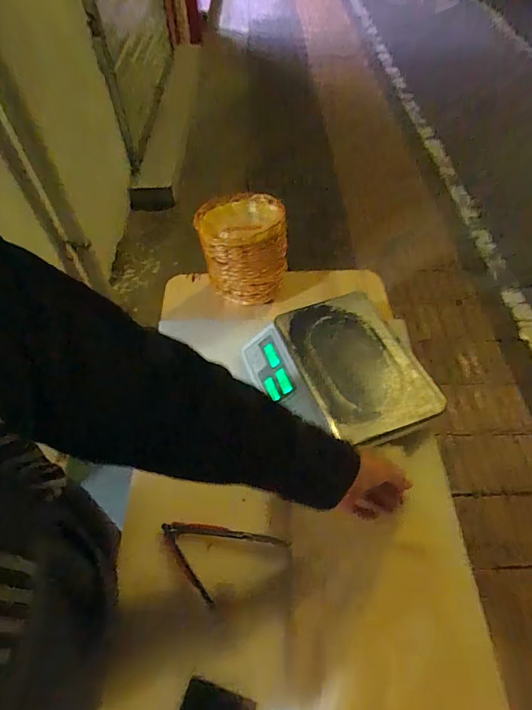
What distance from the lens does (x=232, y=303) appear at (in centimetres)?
107.4

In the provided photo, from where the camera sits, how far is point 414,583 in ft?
2.127

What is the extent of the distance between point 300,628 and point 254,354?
508 mm

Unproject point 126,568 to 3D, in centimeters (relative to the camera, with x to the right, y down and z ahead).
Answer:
(-23.7, 36.2, 68.6)

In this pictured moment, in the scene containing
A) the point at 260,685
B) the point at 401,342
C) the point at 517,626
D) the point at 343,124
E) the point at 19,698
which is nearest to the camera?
the point at 19,698

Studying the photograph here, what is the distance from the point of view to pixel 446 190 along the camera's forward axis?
1020 millimetres

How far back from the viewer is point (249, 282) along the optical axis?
969mm

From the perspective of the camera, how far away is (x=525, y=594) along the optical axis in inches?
55.28

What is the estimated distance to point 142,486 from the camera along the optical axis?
733 mm

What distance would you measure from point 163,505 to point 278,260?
1.820 feet

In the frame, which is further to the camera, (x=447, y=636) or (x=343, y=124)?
(x=343, y=124)

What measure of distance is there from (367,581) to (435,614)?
0.418ft

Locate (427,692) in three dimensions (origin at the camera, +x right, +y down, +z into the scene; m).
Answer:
(0.239, 0.500, 0.599)

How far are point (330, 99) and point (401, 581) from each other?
769 mm

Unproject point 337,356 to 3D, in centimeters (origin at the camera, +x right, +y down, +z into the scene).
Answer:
(14.5, 0.4, 81.8)

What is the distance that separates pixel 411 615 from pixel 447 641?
7.9 cm

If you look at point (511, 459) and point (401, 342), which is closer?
point (401, 342)

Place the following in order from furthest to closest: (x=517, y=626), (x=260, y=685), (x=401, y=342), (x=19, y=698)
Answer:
(x=517, y=626) > (x=401, y=342) > (x=260, y=685) > (x=19, y=698)

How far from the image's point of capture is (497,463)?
155.0 centimetres

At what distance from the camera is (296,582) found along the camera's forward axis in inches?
26.01

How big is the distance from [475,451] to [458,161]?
1.202m

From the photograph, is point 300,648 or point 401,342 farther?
point 401,342

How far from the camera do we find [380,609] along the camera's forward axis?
0.621 meters
